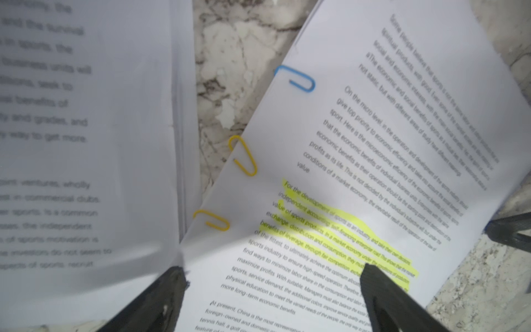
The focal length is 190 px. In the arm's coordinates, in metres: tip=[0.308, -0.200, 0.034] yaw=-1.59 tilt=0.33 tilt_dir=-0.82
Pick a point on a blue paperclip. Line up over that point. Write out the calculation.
Blue paperclip: at (313, 84)
Spot straight below the gripper: (260, 249)
Error right in the picture: about 0.028 m
Error up in the picture: about 0.089 m
Picture right, in the arm's axes = (cos(yaw), sin(yaw)) = (cos(-1.59), sin(-1.59)) = (-0.019, -1.000)
Picture up, in the arm's axes = (-sin(yaw), cos(yaw)) = (1.000, -0.019)
Move = error right * picture right + error up * picture up = 0.028 * (-0.019, -1.000) + 0.089 * (1.000, -0.019) = (0.088, -0.030) m
Target = tip + move = (0.308, -0.200) + (0.088, -0.030) = (0.396, -0.230) m
Length of the move = sqrt(0.088^2 + (-0.030)^2) = 0.093 m
Lined up before moving (within 0.02 m)? 0.093 >= 0.02, so no
